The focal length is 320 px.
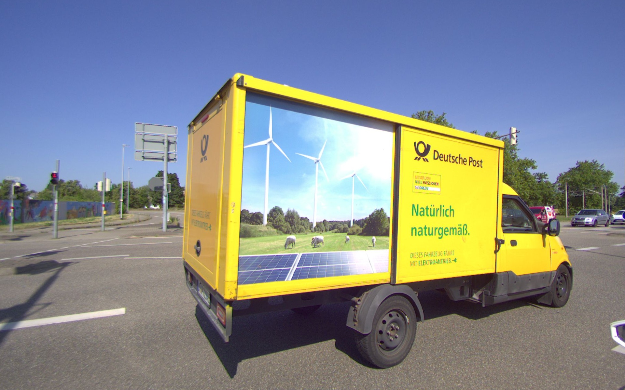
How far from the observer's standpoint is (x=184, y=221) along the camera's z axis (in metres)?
2.02

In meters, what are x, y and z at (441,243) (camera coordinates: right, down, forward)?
(1.28, 0.45, 3.23)

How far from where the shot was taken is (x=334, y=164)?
2.62 meters

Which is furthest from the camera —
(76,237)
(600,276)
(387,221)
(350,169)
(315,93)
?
(76,237)

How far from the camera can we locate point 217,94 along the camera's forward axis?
2.12 metres

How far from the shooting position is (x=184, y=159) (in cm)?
203

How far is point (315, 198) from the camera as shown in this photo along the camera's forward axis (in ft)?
8.26

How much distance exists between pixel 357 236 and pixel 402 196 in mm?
612

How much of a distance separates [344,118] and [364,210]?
753mm

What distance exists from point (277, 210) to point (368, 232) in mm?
857

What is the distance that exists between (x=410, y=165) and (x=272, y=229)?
4.82 ft

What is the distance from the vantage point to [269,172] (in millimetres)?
2326

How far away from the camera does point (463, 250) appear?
3439mm

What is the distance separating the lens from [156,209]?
1937 mm

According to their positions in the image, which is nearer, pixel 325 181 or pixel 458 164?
pixel 325 181

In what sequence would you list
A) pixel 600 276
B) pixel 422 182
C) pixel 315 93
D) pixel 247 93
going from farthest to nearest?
pixel 600 276 → pixel 422 182 → pixel 315 93 → pixel 247 93

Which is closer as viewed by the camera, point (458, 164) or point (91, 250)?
point (458, 164)

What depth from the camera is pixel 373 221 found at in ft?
9.06

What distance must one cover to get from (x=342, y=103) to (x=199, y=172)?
122cm

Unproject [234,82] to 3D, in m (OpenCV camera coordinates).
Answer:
(-0.53, -0.72, 2.10)

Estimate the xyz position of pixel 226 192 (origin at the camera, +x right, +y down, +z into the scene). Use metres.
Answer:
(-0.59, -0.03, 2.15)

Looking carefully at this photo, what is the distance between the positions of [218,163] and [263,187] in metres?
0.35

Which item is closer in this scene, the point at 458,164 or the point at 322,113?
the point at 322,113
